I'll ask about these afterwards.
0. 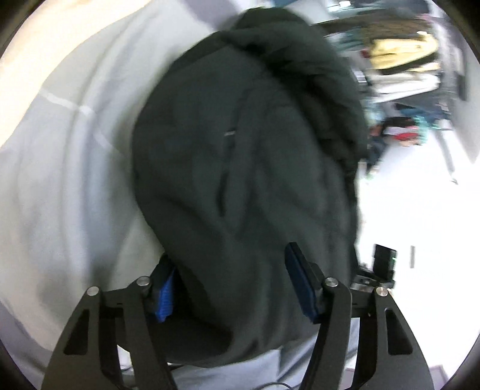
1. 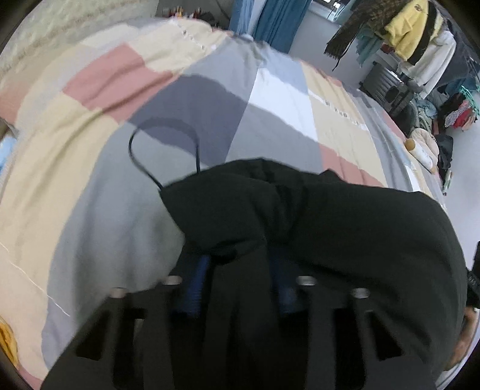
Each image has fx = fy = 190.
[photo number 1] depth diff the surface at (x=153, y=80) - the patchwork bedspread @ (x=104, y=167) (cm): 11.0
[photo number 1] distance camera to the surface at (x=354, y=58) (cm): 132.4
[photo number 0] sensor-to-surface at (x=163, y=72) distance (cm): 14.6
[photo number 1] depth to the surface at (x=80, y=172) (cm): 15.4
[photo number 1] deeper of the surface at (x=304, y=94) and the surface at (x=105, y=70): surface at (x=304, y=94)
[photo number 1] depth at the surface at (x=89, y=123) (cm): 18.5
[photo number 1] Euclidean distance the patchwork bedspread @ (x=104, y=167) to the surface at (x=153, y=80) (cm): 21.8
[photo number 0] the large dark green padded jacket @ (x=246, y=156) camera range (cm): 18.2
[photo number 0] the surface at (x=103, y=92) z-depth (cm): 10.6
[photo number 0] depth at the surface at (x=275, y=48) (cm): 20.2
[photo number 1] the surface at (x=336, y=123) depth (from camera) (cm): 41.0
